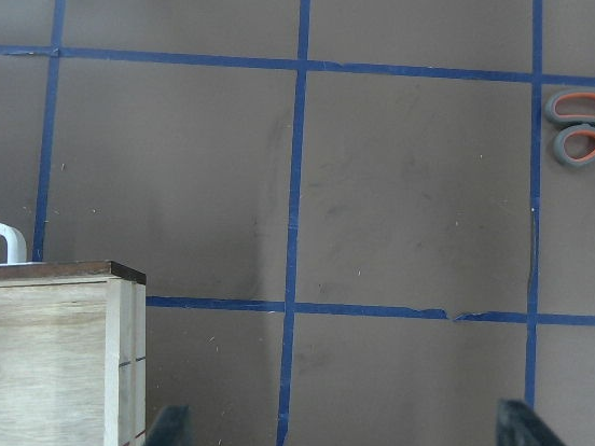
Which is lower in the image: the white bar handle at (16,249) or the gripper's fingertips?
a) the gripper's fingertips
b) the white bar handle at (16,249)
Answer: a
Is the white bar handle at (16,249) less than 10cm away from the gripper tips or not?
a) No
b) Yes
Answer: a
